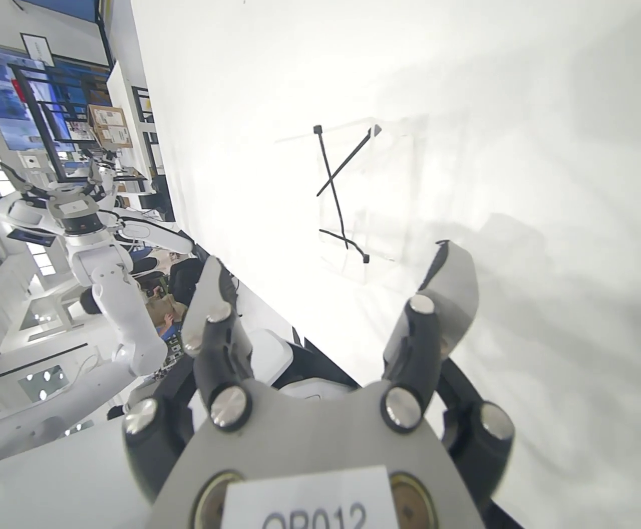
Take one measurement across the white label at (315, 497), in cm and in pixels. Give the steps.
True span ≈ 3.3 cm
Endpoints: (225, 497), (391, 497)
Span in the image = 391 - 225 = 166 px
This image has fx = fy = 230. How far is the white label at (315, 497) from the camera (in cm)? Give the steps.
Distance from the camera = focal length · true span / span in the image = 230 · 3.3 / 166 = 4.6 cm
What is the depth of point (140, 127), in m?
1.308
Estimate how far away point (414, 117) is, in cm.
13.7
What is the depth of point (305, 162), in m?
0.217
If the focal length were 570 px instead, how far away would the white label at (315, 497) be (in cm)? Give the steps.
Distance from the camera = focal length · true span / span in the image = 570 · 3.3 / 166 = 11.3 cm
